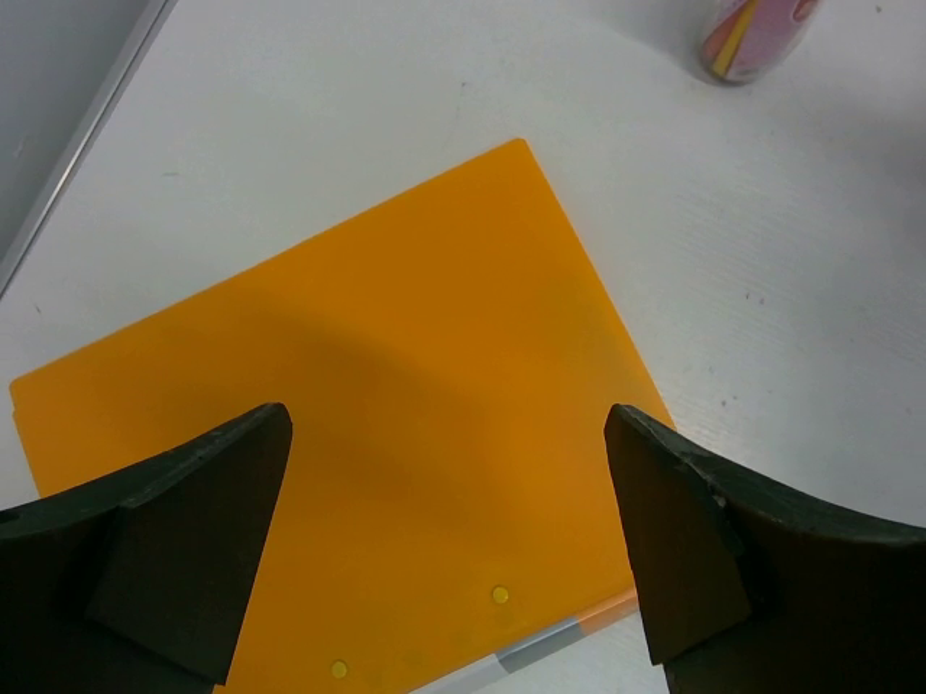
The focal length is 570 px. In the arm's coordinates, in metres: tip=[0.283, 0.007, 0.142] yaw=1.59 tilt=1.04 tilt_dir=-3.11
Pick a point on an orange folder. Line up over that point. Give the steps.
Orange folder: at (442, 343)
Where the gripper would land: (464, 427)
Gap right in the image ≈ -0.010 m
Gap up in the image ≈ 0.042 m
Image right, in the arm's axes = (cos(yaw), sin(yaw)) = (cos(1.59), sin(1.59)) = (-0.019, 1.000)
Image up, in the arm's axes = (-sin(yaw), cos(yaw)) = (-1.000, -0.019)
Move = gap right · image right + gap up · image up = -0.010 · (-0.019, 1.000) + 0.042 · (-1.000, -0.019) = (-0.042, -0.011) m
Target = tip + move = (0.283, 0.007) + (-0.042, -0.011) = (0.241, -0.004) m
Length of the move = √((-0.042)² + (-0.011)²) = 0.043 m
Lined up before moving (within 0.02 m)? 0.043 ≥ 0.02, so no
